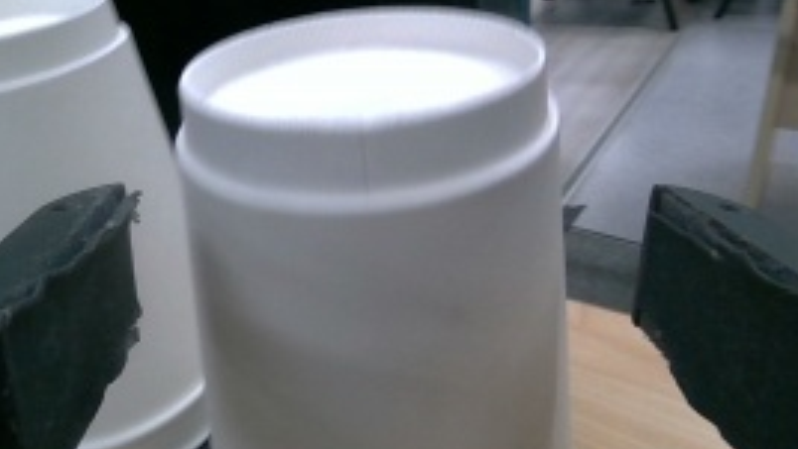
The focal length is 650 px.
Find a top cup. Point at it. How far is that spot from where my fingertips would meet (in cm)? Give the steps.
Where the fingertips would meet: at (382, 221), depth ~ 11.2 cm
Top cup: at (373, 275), depth ~ 9.4 cm
Ahead = object depth - fingertip depth = 9.4 - 11.2 = -1.8 cm
Right of the fingertips ~ -0.3 cm
Down from the fingertips ~ 0.7 cm
Distance = sqrt(ahead**2 + right**2 + down**2) = sqrt((-1.8)**2 + (-0.3)**2 + 0.7**2) = 2.0 cm
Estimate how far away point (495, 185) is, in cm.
9.6
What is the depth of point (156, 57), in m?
1.291
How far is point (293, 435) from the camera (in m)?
0.106
